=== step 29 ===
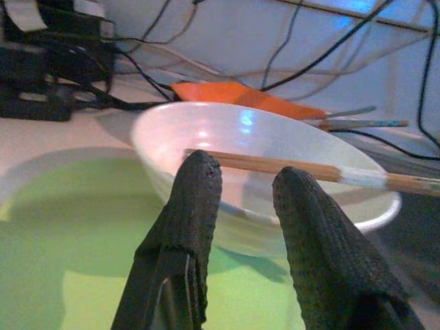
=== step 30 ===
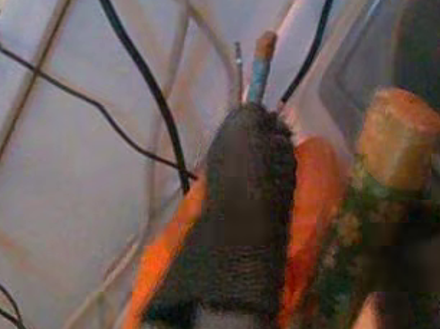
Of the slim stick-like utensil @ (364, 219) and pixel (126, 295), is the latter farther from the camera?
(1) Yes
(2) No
1
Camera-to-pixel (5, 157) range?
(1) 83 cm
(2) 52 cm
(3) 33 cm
2
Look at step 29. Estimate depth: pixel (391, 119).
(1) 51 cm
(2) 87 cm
1
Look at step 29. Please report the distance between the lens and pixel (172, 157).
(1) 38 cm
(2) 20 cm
2
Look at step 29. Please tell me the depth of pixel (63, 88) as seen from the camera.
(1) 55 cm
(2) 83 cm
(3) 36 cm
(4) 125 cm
3
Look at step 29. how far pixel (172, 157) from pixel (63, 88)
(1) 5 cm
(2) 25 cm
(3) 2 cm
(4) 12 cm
2
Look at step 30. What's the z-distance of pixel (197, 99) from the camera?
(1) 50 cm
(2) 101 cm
1
